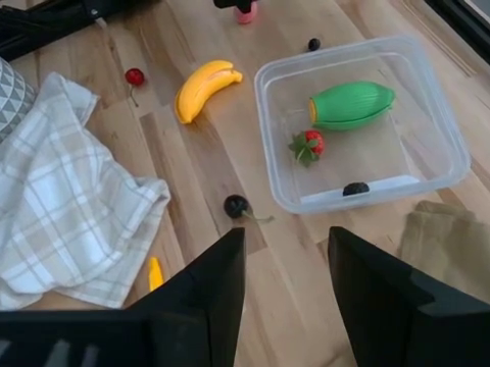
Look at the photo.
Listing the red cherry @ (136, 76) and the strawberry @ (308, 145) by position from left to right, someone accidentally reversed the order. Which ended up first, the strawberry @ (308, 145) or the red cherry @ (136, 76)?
The strawberry
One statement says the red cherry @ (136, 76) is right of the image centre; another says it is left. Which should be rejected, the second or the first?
The first
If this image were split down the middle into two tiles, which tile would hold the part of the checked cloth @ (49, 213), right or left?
Left
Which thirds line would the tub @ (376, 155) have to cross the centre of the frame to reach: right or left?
Left
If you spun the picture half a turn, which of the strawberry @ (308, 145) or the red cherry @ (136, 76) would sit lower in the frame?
The red cherry
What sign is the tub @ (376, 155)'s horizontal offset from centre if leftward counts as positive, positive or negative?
Negative
